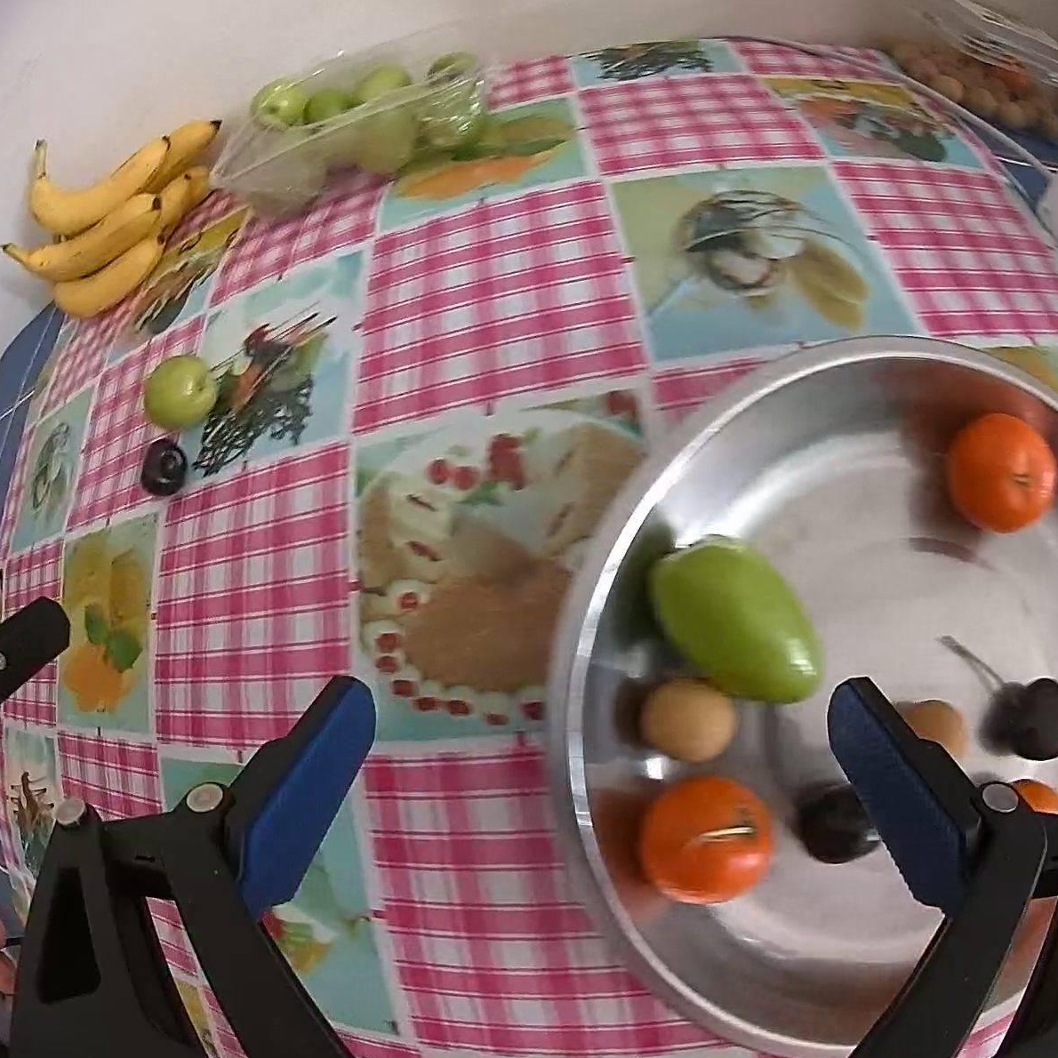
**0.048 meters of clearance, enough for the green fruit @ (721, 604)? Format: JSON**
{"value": true}

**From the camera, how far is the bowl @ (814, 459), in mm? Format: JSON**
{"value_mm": 173}

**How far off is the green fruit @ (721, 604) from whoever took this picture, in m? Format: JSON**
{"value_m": 0.138}

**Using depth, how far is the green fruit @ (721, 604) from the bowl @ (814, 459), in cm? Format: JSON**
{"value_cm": 6.9}

